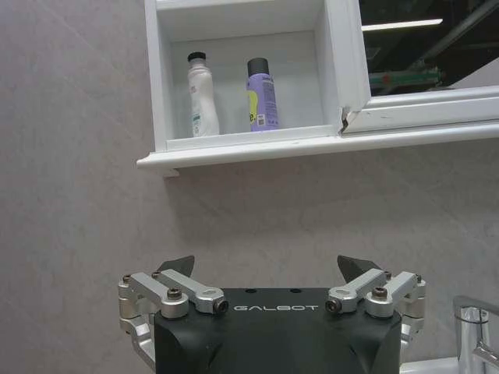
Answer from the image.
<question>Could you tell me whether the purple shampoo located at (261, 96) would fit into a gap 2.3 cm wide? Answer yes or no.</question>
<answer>no</answer>
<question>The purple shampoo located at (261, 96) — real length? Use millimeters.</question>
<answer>119 mm</answer>
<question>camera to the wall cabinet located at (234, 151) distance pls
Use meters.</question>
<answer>0.435 m</answer>
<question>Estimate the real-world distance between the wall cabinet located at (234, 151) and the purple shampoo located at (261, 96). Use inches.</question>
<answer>4.2 in</answer>
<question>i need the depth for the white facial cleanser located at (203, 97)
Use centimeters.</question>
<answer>49.0 cm</answer>
